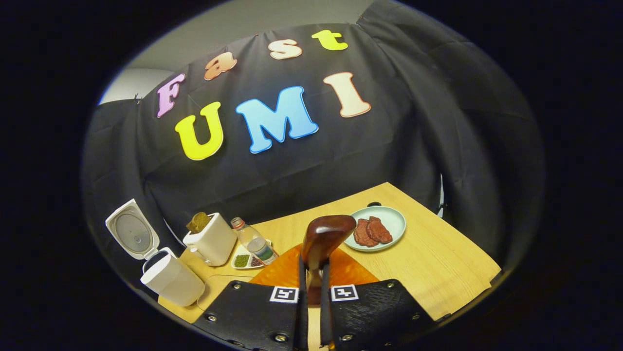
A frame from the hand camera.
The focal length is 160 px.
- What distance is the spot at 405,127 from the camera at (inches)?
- 24.6 inches
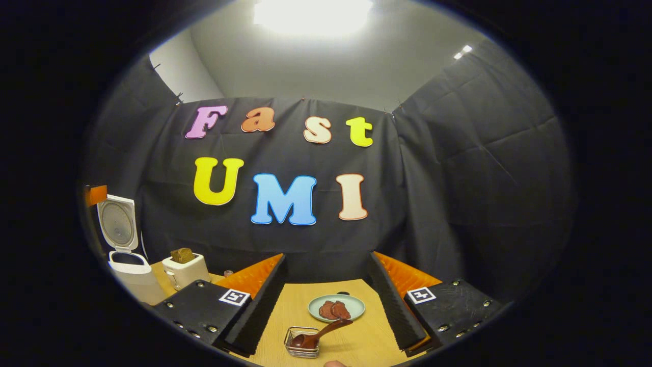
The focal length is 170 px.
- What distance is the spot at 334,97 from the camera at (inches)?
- 89.9 inches
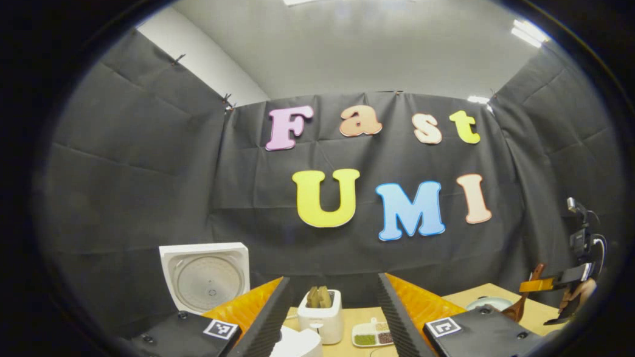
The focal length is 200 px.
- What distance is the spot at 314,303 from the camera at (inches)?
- 21.2 inches
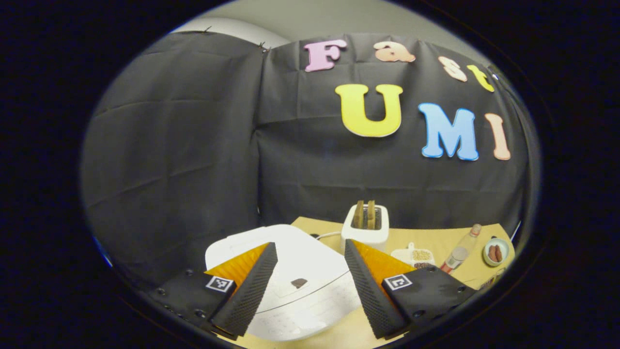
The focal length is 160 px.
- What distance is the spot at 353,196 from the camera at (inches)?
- 29.8 inches
